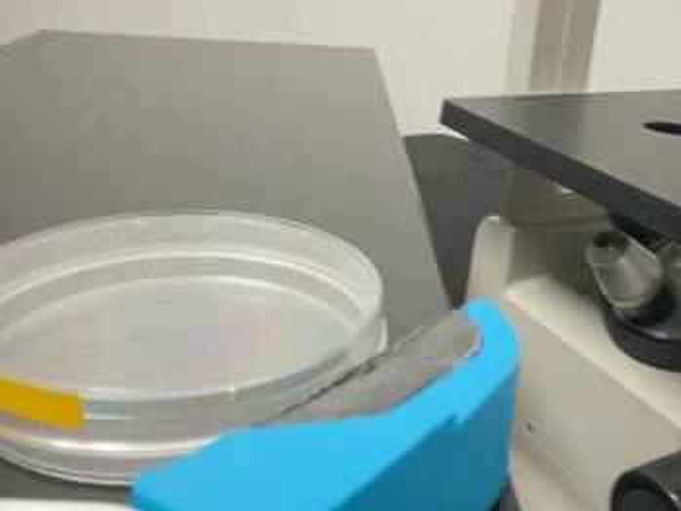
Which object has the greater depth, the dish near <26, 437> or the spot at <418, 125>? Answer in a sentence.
Of the dish near <26, 437> and the spot at <418, 125>, the more distant from the viewpoint is the spot at <418, 125>.

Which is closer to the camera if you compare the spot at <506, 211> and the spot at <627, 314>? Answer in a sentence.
In this photo, of the spot at <506, 211> and the spot at <627, 314>, the one closer to the camera is the spot at <627, 314>.

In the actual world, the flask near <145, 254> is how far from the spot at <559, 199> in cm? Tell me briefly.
I can't find the flask in this picture.

